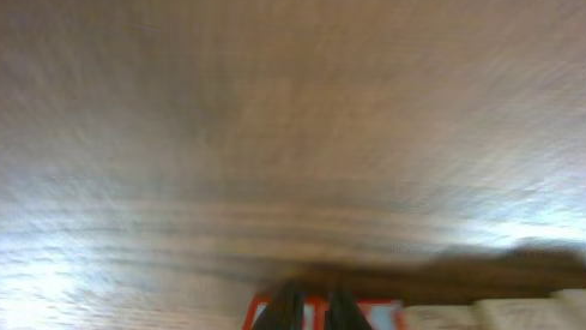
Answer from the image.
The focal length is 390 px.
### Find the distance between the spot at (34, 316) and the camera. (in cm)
about 17.5 centimetres

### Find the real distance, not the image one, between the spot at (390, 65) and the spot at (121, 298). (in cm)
about 14.3 centimetres

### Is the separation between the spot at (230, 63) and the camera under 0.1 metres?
no

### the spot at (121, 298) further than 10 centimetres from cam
yes

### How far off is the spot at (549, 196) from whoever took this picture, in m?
about 0.135 metres

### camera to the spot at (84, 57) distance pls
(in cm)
about 13.5 centimetres

